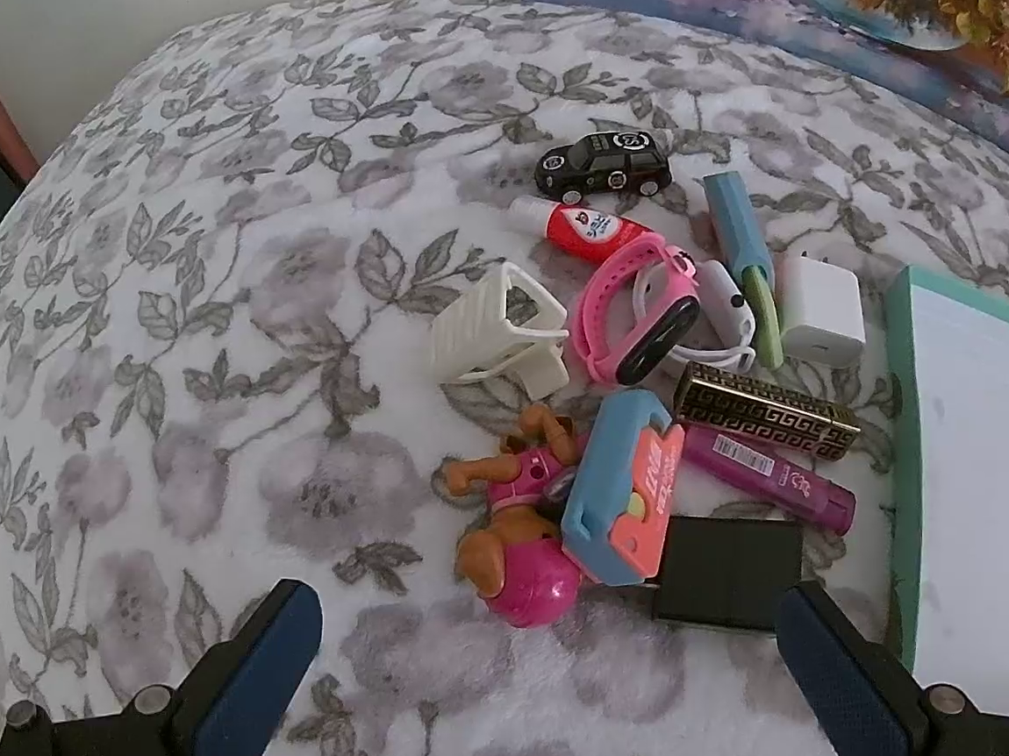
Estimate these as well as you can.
To fit around the pink watch, the fingers should spread 0.06 meters.
Of the gold-patterned box and the black toy car, the shallower in depth is the gold-patterned box.
